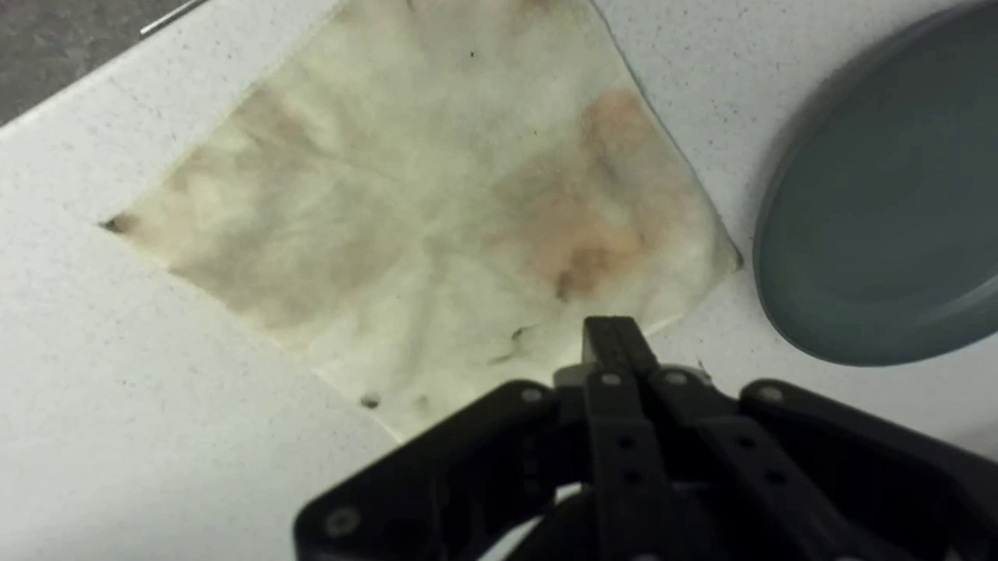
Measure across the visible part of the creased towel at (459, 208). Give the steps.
True size ≈ 28.7 cm
Edges: (299, 359), (621, 58)
Apparent size = √((621 − 299)² + (359 − 58)²) = 441 px
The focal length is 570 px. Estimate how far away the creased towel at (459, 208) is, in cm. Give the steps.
Distance from the camera = focal length × true size ÷ apparent size = 570 × 28.7 ÷ 441 = 37.1 cm
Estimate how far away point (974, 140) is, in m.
0.35
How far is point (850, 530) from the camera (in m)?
0.07
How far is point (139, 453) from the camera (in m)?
0.44
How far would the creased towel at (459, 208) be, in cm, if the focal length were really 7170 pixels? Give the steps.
Distance from the camera = focal length × true size ÷ apparent size = 7170 × 28.7 ÷ 441 = 466.6 cm
